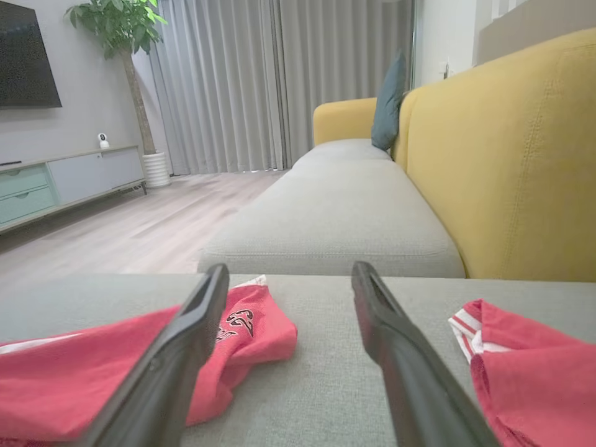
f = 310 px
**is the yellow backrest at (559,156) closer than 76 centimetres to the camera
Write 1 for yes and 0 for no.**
1

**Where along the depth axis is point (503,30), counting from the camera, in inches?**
Its depth is about 48.7 inches.

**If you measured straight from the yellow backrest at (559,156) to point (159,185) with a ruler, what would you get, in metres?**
They're about 3.570 metres apart.

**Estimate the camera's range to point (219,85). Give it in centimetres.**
Roughly 374.2 centimetres from the viewpoint.

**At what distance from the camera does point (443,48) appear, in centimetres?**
Estimated at 211.4 centimetres.

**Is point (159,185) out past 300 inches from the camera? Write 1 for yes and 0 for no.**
0

